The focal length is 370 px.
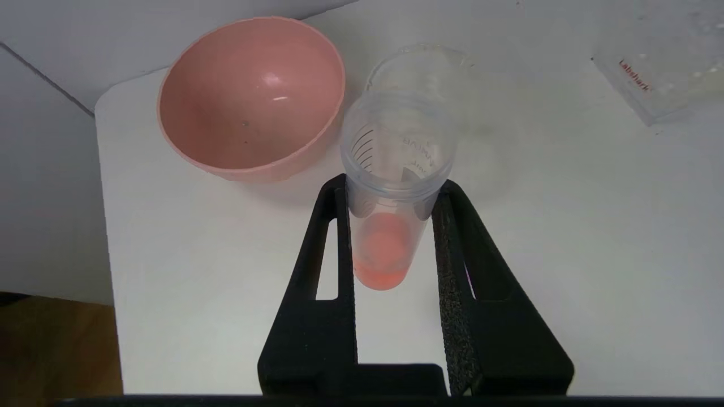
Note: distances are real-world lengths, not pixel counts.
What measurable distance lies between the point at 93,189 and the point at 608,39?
0.68 metres

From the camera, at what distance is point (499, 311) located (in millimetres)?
76

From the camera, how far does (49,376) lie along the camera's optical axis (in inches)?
42.51

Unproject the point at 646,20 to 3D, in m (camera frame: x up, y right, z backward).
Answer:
(0.169, 0.269, -0.338)

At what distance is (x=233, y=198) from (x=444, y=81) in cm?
21.2

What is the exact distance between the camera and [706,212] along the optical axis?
0.29 meters

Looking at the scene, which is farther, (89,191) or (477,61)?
(89,191)

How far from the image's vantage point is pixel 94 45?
349mm

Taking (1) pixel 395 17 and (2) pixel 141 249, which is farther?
(1) pixel 395 17

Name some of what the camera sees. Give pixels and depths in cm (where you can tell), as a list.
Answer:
- tube (390,226): 12.0 cm
- beaker (421,62)

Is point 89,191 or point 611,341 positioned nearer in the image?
point 611,341

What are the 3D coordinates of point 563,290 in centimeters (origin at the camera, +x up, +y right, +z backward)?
(-7.1, 16.1, -28.4)

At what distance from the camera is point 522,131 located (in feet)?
1.10

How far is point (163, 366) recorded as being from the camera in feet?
0.95

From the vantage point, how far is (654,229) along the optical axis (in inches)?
11.59

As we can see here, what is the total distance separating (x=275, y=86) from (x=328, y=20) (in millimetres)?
115

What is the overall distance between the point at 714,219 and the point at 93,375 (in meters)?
1.41

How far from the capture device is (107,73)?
38.1 cm
